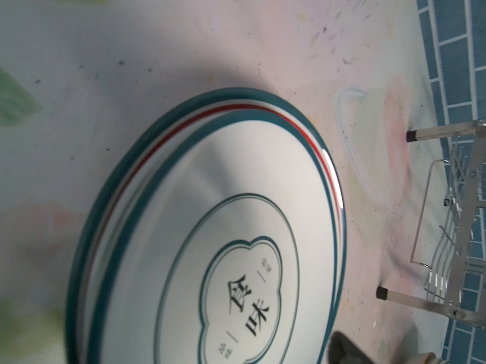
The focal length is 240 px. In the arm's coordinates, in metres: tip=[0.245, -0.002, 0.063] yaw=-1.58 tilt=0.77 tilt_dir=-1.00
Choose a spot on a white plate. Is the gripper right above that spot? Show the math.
White plate: at (224, 252)
Going straight down, the gripper lands at: (166, 289)
Error right in the image ≈ 0.031 m
Error up in the image ≈ 0.016 m
Image right, in the arm's axes = (cos(yaw), sin(yaw)) = (cos(-1.58), sin(-1.58)) = (-0.009, -1.000)
Image up, in the arm's axes = (-sin(yaw), cos(yaw)) = (1.000, -0.009)
Move = error right * image right + error up * image up = 0.031 * (-0.009, -1.000) + 0.016 * (1.000, -0.009) = (0.016, -0.031) m
New position = tip + move = (0.245, -0.002) + (0.016, -0.031) = (0.261, -0.033) m
Length of the move = sqrt(0.016^2 + (-0.031)^2) = 0.035 m
Lined up (within 0.02 m)? 0.035 >= 0.02, so no
